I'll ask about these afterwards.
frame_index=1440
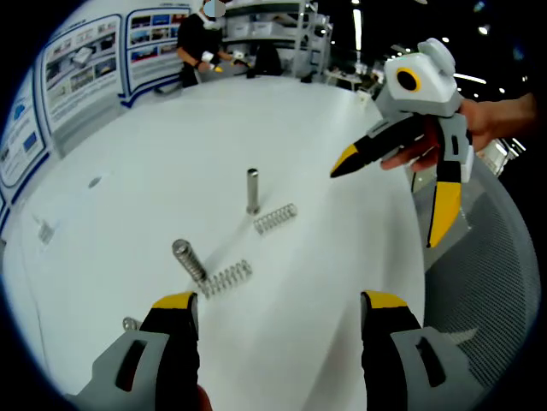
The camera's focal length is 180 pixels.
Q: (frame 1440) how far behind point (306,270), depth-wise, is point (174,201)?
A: about 4.7 cm
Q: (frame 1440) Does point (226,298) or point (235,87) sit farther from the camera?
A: point (235,87)
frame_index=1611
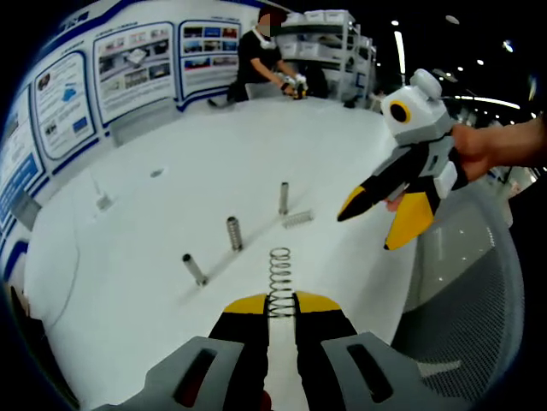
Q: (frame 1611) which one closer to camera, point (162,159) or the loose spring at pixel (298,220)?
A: the loose spring at pixel (298,220)
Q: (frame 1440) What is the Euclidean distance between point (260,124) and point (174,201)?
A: about 29.2 cm
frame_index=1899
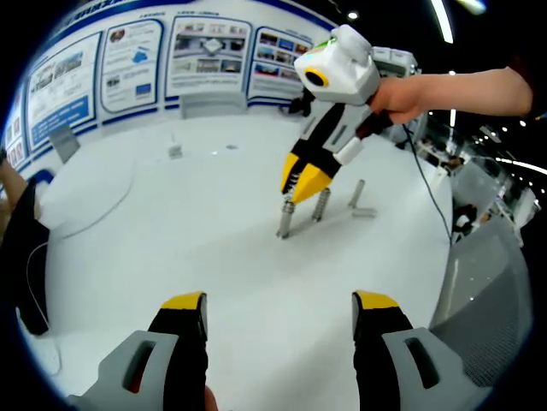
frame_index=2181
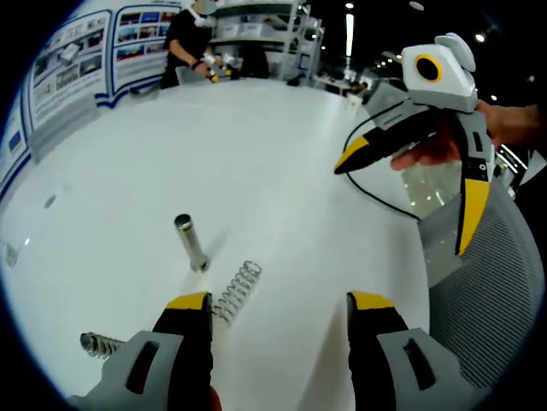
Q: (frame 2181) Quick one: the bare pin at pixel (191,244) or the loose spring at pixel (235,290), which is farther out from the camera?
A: the loose spring
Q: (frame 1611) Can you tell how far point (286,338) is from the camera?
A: about 16.2 cm
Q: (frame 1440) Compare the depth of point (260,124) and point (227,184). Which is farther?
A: point (260,124)
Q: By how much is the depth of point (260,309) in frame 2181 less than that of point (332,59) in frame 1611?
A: 136.1 cm
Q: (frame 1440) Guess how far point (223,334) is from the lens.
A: about 12.3 cm
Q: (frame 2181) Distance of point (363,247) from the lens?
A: about 17.5 cm
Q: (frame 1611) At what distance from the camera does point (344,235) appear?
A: about 27.1 cm
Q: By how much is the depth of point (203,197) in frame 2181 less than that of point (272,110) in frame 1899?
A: 210.6 cm
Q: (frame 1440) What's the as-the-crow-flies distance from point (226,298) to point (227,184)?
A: about 15.7 cm
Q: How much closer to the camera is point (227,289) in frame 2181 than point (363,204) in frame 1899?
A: 22.5 cm
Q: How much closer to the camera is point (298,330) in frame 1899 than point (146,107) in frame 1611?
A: 53.7 cm
